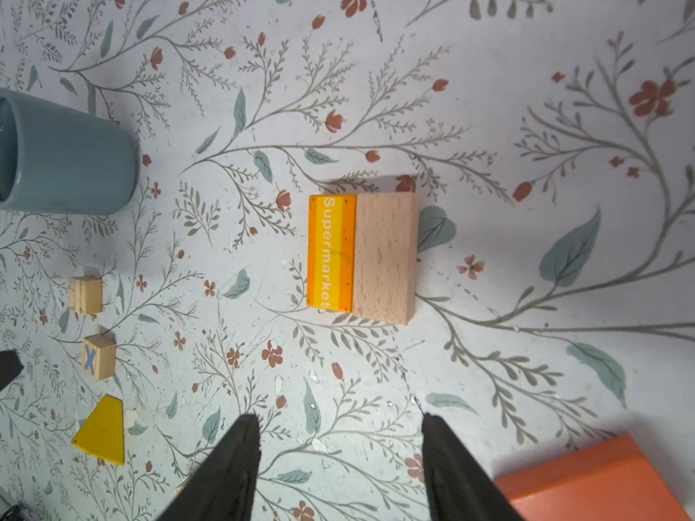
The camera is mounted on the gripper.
(1) What distance is the surface at x=566, y=329 from the camera at?
Solution: about 5.3 inches
(2) In this image, is the surface at x=603, y=295 over 3.3 inches away from the camera?
Solution: yes
(3) how far away is the surface at x=529, y=26 from the camera in this shot
Solution: about 5.3 inches
(4) Is the surface at x=324, y=477 more than 11 inches from where the picture was taken?
Solution: no
(5) Which of the surface at x=47, y=222 or the surface at x=677, y=425 is the shorter distance from the camera?
Solution: the surface at x=677, y=425
(6) Say the depth of the surface at x=114, y=314.
Solution: about 11.1 inches
